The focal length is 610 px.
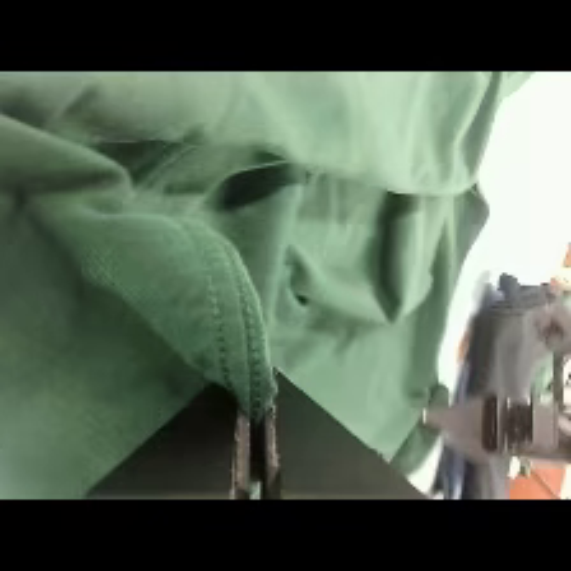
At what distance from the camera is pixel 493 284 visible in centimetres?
73.0

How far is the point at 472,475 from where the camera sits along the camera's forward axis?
0.785 meters

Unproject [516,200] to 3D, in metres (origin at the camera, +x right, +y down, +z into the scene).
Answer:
(0.285, -0.109, 0.698)

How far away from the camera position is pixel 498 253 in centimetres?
69.9

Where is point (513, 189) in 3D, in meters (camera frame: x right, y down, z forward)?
(0.273, -0.117, 0.676)

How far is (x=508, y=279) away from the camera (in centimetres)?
76.3

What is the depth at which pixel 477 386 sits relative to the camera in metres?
0.786

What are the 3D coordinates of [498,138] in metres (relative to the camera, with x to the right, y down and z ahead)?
(0.217, -0.147, 0.573)

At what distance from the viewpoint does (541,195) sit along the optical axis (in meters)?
0.813

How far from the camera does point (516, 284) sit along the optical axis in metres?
0.781

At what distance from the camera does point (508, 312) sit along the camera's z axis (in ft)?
2.503

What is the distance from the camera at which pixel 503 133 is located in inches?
22.89
